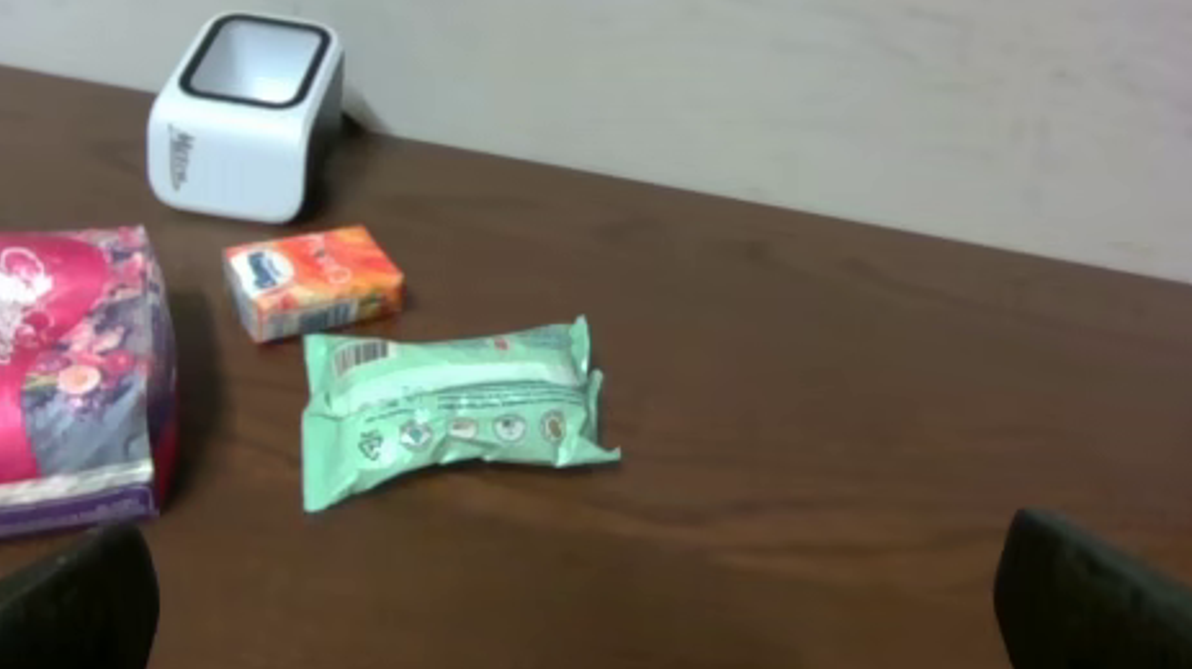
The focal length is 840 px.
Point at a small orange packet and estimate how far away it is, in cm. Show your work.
Pixel: (317, 281)
Opposite edges: (233, 297), (392, 264)
Apparent span = √((392 - 233)² + (297 - 264)²) = 162 px
Actual span ≈ 7.4 cm
Depth = focal length × actual span / apparent span = 840 × 7.4 / 162 = 38.4 cm
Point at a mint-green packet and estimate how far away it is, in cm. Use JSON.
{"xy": [420, 405], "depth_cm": 32.0}
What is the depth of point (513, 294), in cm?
45.7
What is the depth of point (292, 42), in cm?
50.1
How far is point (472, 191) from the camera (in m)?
0.558
